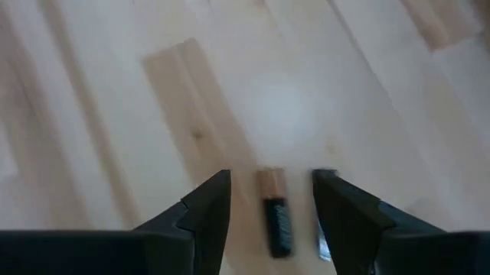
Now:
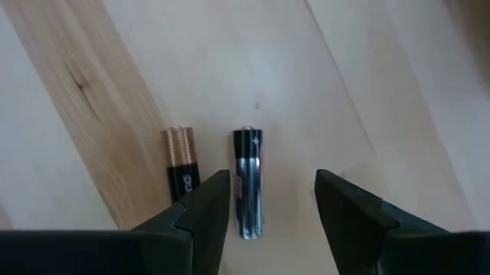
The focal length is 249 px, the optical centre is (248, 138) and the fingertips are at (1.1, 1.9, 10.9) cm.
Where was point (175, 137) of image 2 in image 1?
[268, 175]
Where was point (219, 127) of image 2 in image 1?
[301, 167]
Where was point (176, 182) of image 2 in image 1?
[269, 211]
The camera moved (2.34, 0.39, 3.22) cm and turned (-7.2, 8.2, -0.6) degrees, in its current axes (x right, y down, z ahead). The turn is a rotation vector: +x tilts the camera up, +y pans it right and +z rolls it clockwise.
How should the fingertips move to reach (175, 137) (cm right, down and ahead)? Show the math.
Match in image 1: (268, 175)
Lens distortion: small
With the camera's turn undone = (268, 175) rotated by (7.2, -8.2, 0.6) degrees = (232, 143)
Parallax in x = 232 - 175 = 57 px
Pixels from centre = 232 - 248 = -16 px
Depth = (focal length * move right - pixels from centre * move ahead) / parallax = (249 * 2.34 - (-16) * 3.22) / 57 = (582.66 - (-51.52)) / 57 = 634.18 / 57 = 11.1 cm
Right of the camera = (x - centre x) * depth / focal length = (175 - 248) * 11.1 / 249 = -3.3 cm
Down from the camera = (y - centre y) * depth / focal length = (137 - 138) * 11.1 / 249 = 0.0 cm
From the fingertips = (right, down, depth) - fingertips = (-3.3, 0.0, 11.1) - (1.1, 1.9, 10.9) = (-4.4, -1.9, 0.2) cm
If I closed now, would that point be between the fingertips? maybe
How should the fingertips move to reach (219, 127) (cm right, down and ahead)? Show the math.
Match in image 1: (301, 167)
Lens distortion: small
With the camera's turn undone = (301, 167) rotated by (7.2, -8.2, 0.6) degrees = (264, 136)
Parallax in x = 264 - 219 = 45 px
Pixels from centre = 264 - 248 = 16 px
Depth = (focal length * move right - pixels from centre * move ahead) / parallax = (249 * 2.34 - 16 * 3.22) / 45 = (582.66 - 51.52) / 45 = 531.14 / 45 = 11.8 cm
Right of the camera = (x - centre x) * depth / focal length = (219 - 248) * 11.8 / 249 = -1.4 cm
Down from the camera = (y - centre y) * depth / focal length = (127 - 138) * 11.8 / 249 = -0.5 cm
From the fingertips = (right, down, depth) - fingertips = (-1.4, -0.5, 11.8) - (1.1, 1.9, 10.9) = (-2.5, -2.4, 0.9) cm
If I closed now, would that point be between the fingertips? no
